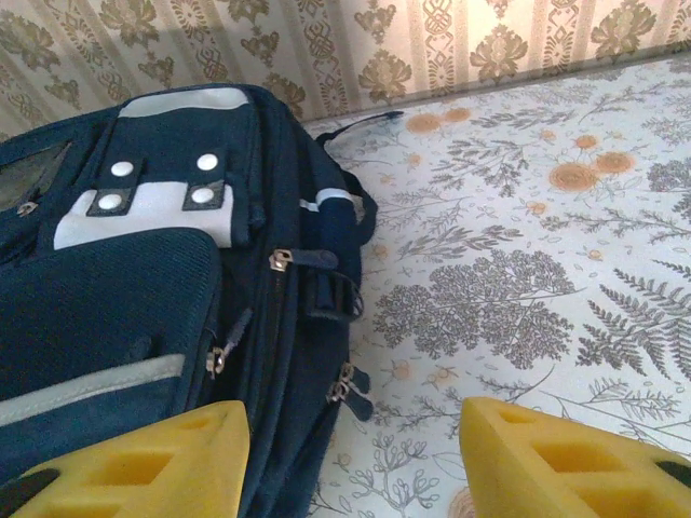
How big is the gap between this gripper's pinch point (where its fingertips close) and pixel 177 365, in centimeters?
11.2

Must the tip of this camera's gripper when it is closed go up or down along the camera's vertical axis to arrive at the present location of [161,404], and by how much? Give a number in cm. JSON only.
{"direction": "down", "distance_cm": 2.3}

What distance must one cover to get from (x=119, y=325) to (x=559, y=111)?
46.8 centimetres

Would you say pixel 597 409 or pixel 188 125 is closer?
pixel 597 409

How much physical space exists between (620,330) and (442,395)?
0.435ft

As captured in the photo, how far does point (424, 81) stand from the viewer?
54.4 cm

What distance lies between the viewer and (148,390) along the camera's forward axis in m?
0.170

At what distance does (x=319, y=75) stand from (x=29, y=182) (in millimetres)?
354

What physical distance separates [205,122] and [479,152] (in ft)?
0.905

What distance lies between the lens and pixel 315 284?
0.238 m

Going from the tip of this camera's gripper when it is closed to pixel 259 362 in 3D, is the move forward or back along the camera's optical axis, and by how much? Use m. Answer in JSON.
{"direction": "forward", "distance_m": 0.099}

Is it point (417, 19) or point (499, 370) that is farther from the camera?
point (417, 19)

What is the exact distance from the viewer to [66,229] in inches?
9.97

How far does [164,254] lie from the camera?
0.707ft

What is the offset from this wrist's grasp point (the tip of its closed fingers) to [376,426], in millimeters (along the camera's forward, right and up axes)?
(192, 18, -79)

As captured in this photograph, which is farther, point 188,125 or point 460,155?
point 460,155

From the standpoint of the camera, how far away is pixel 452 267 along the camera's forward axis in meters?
0.356

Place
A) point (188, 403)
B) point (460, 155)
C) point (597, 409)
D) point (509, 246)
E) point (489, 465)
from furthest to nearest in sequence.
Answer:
point (460, 155) → point (509, 246) → point (597, 409) → point (188, 403) → point (489, 465)

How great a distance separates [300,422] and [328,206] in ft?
0.484

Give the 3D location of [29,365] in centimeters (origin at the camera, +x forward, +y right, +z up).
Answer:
(20.0, -15.3, -5.1)

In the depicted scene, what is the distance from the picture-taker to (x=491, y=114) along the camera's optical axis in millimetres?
479

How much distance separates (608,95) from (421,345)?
36.6 centimetres

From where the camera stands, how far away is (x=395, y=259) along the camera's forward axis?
1.230ft

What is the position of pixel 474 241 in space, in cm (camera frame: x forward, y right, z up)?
(36.9, 11.0, 1.5)

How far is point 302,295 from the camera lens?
234mm

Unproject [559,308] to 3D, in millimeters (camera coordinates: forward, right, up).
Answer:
(312, 157, -37)

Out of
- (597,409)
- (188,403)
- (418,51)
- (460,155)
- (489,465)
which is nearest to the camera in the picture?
(489,465)
